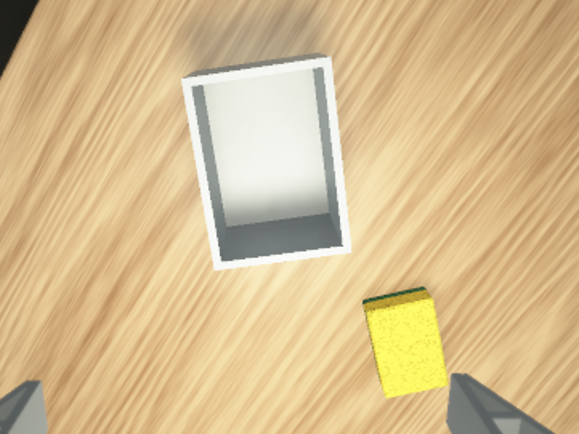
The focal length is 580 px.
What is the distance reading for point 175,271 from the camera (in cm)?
50.3

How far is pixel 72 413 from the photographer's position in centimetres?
54.2

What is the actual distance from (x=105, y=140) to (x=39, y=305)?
6.50 inches

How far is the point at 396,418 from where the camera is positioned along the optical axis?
561mm

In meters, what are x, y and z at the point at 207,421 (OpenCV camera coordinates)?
(-0.079, 0.195, 0.552)

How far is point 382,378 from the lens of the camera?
51.7 centimetres

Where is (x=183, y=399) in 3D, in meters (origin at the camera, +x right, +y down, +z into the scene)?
(-0.100, 0.171, 0.543)

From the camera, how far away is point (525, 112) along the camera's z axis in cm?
47.8

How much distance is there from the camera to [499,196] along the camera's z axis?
1.635ft

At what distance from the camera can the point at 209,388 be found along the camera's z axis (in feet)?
1.77

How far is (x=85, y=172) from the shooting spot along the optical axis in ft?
1.54

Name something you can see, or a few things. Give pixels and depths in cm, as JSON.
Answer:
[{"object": "bin", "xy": [268, 160], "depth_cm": 47.4}, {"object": "sponge", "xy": [406, 341], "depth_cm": 50.6}]
